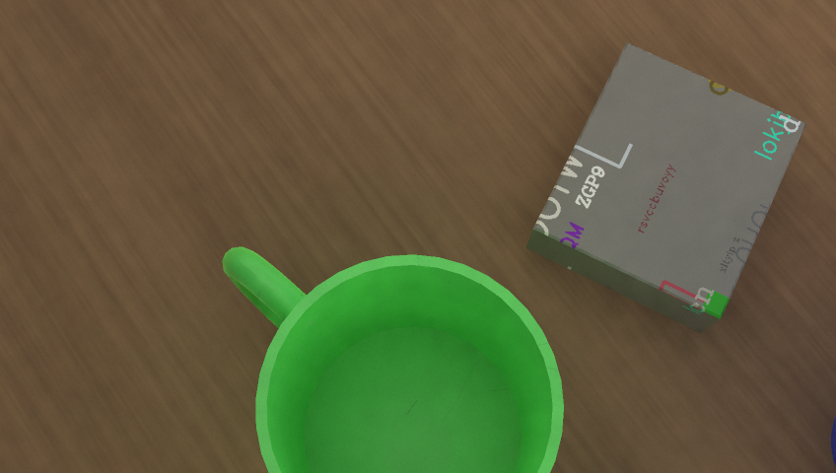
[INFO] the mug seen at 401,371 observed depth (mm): 365
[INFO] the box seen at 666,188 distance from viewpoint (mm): 359
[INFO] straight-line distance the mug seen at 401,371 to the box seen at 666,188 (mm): 114
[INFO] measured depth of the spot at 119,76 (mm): 402
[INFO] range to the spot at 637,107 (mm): 368
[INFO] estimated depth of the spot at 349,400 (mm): 362
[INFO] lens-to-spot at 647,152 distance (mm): 363
